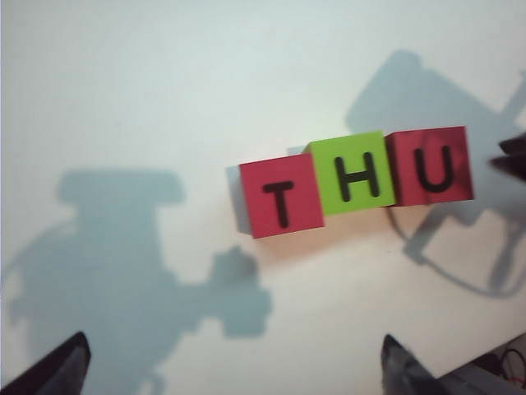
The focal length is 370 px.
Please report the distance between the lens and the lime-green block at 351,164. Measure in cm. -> 24.9
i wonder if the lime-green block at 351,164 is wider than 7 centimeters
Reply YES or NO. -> NO.
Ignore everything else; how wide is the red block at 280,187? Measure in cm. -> 4.8
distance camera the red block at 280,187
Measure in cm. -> 24.2
